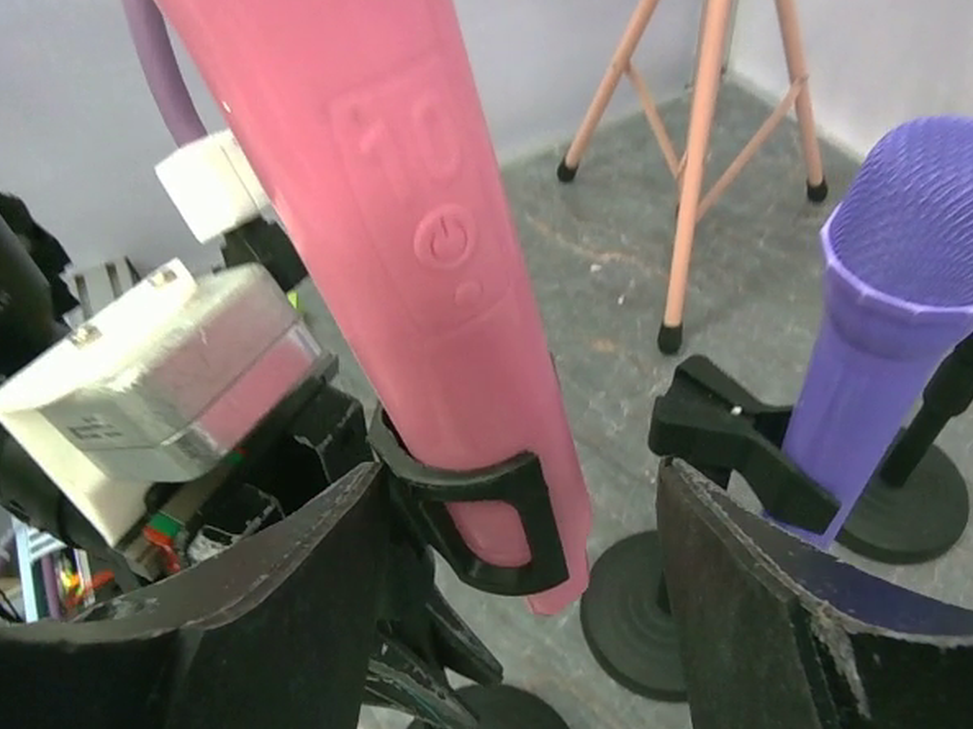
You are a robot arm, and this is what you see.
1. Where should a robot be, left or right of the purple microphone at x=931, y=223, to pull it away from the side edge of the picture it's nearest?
Left.
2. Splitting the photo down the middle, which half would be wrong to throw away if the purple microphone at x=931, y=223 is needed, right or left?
Right.
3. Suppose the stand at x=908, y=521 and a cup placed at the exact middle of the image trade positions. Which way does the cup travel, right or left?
Right.
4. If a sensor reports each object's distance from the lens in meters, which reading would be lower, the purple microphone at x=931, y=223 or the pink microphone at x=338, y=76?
The pink microphone.
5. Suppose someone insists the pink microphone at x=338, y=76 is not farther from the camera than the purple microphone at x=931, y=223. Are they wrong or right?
Right.
